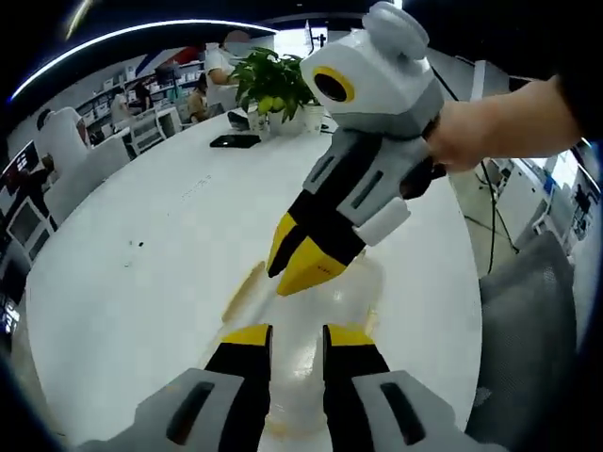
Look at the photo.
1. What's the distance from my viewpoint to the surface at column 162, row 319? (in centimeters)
19.7 cm
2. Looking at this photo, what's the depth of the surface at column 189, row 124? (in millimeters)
1814 mm
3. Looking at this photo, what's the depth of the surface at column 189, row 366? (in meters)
0.161 m
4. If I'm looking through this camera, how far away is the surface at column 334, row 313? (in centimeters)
21.7 cm
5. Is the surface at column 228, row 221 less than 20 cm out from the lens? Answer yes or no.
no
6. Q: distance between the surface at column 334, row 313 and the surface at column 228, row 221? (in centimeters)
22.3 cm
